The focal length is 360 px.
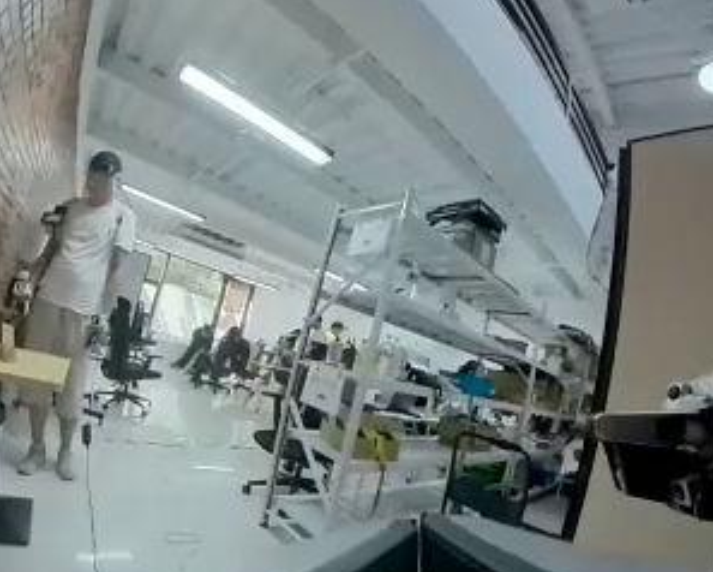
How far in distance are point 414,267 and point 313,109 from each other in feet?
5.31

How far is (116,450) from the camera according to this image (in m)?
2.29

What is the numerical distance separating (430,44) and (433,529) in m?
1.87

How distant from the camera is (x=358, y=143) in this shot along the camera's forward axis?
316.2 centimetres

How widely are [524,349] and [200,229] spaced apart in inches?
172.62

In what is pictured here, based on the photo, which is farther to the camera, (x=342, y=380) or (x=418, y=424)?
(x=418, y=424)

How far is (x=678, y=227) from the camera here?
25.32 inches

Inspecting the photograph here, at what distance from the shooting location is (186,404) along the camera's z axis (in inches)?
149.16

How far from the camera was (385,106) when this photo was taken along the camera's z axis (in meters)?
2.62

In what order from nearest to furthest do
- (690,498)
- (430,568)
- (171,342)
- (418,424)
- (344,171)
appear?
(430,568)
(690,498)
(418,424)
(344,171)
(171,342)

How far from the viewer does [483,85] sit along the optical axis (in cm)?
163.0

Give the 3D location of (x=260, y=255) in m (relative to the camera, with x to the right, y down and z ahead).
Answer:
(-1.303, -0.417, 4.958)

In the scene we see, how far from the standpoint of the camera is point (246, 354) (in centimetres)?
434.8

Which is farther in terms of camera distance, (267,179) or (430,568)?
(267,179)

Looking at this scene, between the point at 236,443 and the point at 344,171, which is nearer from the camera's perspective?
the point at 236,443

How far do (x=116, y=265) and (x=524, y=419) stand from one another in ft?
10.35

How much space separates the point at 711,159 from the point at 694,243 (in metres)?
0.23

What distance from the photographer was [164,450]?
257.0 centimetres

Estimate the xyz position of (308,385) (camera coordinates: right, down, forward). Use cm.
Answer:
(-26.1, 52.0, 186.7)

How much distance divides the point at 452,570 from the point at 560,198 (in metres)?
2.71

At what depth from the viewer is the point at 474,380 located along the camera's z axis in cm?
252.0

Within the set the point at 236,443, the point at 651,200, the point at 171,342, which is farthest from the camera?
the point at 171,342

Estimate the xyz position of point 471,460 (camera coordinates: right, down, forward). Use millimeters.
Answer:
(751, 1161, 2142)
